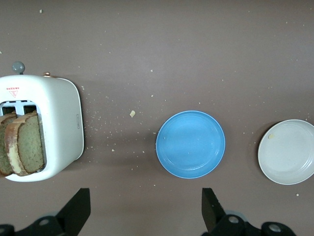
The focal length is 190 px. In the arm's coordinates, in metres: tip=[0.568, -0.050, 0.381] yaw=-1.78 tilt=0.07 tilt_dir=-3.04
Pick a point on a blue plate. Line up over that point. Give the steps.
Blue plate: at (190, 144)
Spot straight below the gripper: (151, 121)
Gap right in the picture ~ 0.110 m
Gap up in the picture ~ -0.072 m
Picture right, in the arm's axes = (cos(yaw), sin(yaw)) = (cos(-1.78), sin(-1.78)) = (-0.208, -0.978)
Picture up, in the arm's axes = (-sin(yaw), cos(yaw)) = (0.978, -0.208)
Move = gap right * picture right + gap up * picture up = 0.110 * (-0.208, -0.978) + (-0.072) * (0.978, -0.208) = (-0.093, -0.093) m
Goal = tip + move = (0.568, -0.050) + (-0.093, -0.093) = (0.475, -0.143) m
Distance to move = sqrt((-0.093)**2 + (-0.093)**2) = 0.132 m
Lined up before moving (within 0.02 m)? 0.132 >= 0.02, so no
